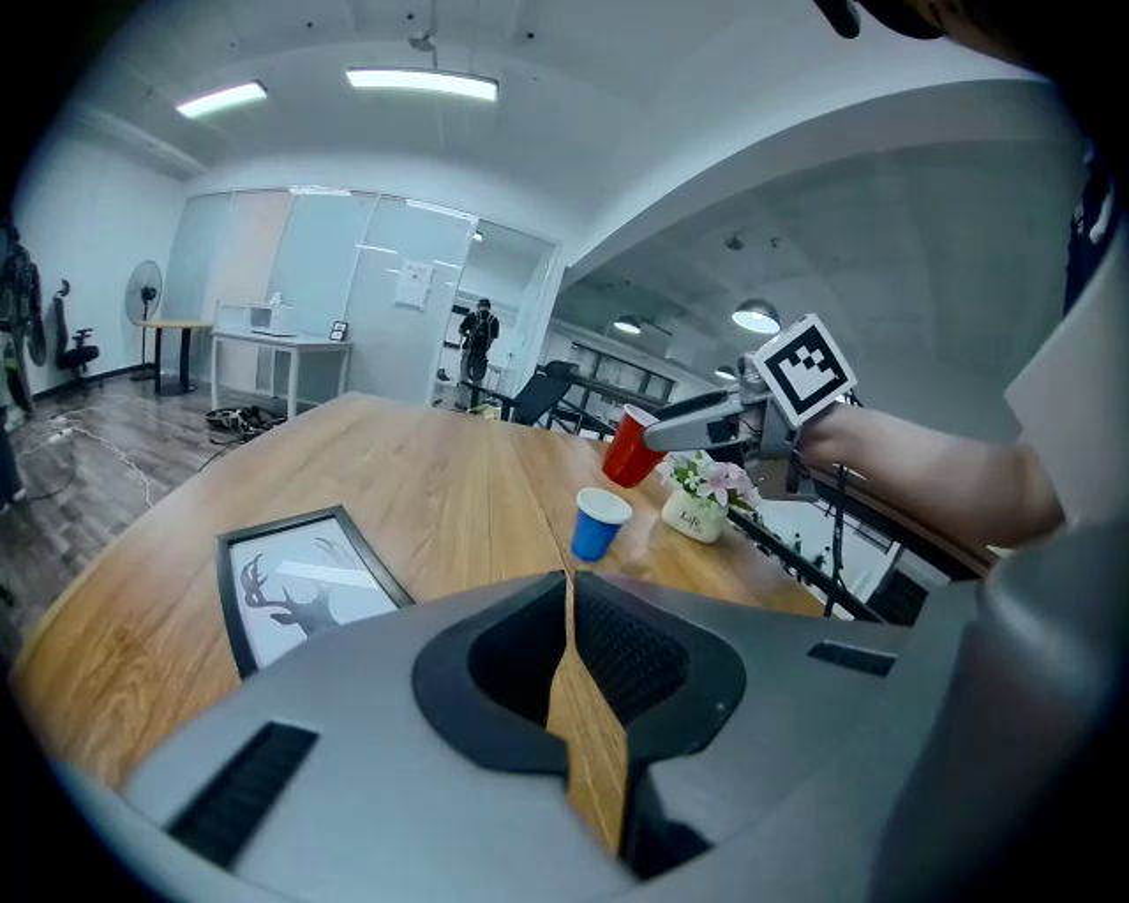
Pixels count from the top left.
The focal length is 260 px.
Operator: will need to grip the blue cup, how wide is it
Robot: 2.4 inches
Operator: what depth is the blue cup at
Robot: 12.7 inches
